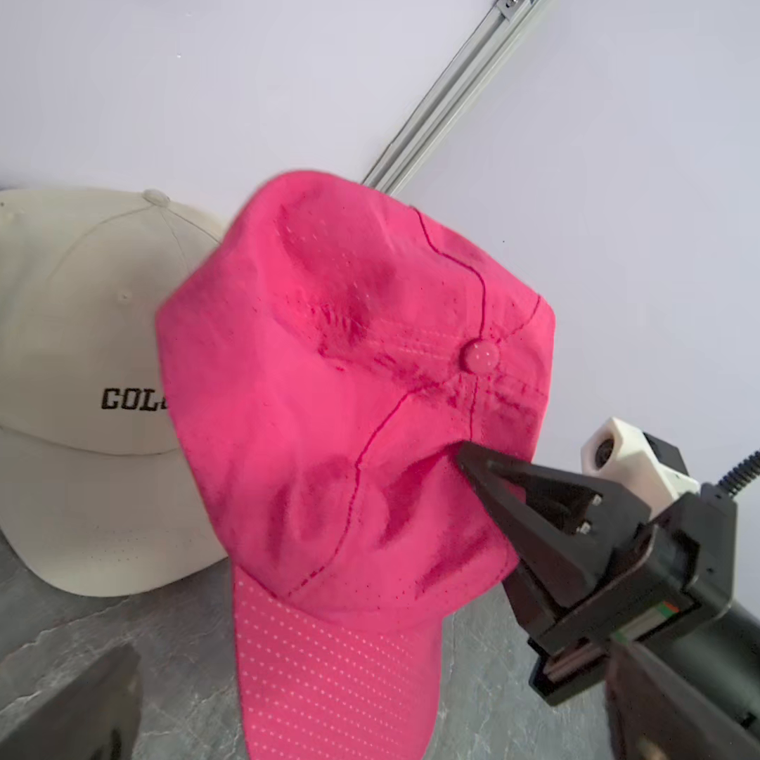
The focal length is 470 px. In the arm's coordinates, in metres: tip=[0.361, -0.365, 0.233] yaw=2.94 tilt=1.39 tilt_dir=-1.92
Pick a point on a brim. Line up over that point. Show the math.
Brim: at (340, 692)
Spot straight below the gripper: below the image
Offset right in the image ≈ 0.058 m
Offset up in the image ≈ 0.033 m
Image right, in the arm's axes = (cos(yaw), sin(yaw)) = (cos(2.94), sin(2.94)) = (-0.980, 0.200)
Image up, in the arm's axes = (-sin(yaw), cos(yaw)) = (-0.200, -0.980)
Move = offset right · image right + offset up · image up = 0.058 · (-0.980, 0.200) + 0.033 · (-0.200, -0.980) = (-0.063, -0.021) m
Target = tip + move = (0.361, -0.365) + (-0.063, -0.021) = (0.298, -0.386) m
Length of the move = √((-0.063)² + (-0.021)²) = 0.066 m
Lined up before the move (within 0.02 m)? 0.066 ≥ 0.02, so no
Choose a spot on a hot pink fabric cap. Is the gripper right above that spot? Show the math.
Hot pink fabric cap: at (354, 344)
Spot straight below the gripper: below the image
Offset right in the image ≈ 0.004 m
Offset up in the image ≈ 0.125 m
Image right, in the arm's axes = (cos(yaw), sin(yaw)) = (cos(2.94), sin(2.94)) = (-0.980, 0.200)
Image up, in the arm's axes = (-sin(yaw), cos(yaw)) = (-0.200, -0.980)
Move = offset right · image right + offset up · image up = 0.004 · (-0.980, 0.200) + 0.125 · (-0.200, -0.980) = (-0.029, -0.122) m
Target = tip + move = (0.361, -0.365) + (-0.029, -0.122) = (0.332, -0.487) m
Length of the move = √((-0.029)² + (-0.122)²) = 0.125 m
Lined up (within 0.02 m)? 0.125 ≥ 0.02, so no
